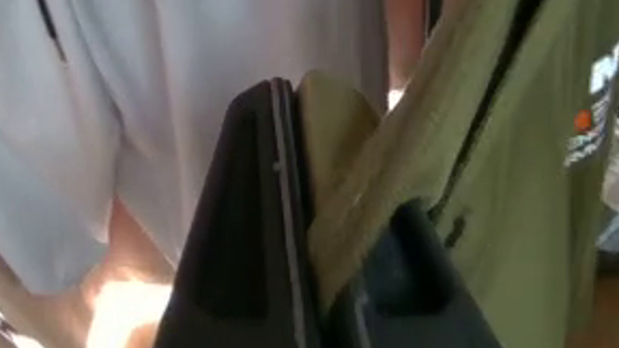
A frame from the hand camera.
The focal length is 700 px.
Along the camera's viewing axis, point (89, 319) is 100.2cm out.
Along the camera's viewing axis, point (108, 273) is 104.2cm out.
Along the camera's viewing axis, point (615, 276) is 105.2cm out.
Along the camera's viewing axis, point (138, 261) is 100.2cm out.
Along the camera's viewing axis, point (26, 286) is 78.5cm out.
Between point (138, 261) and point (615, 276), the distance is 68.7cm.
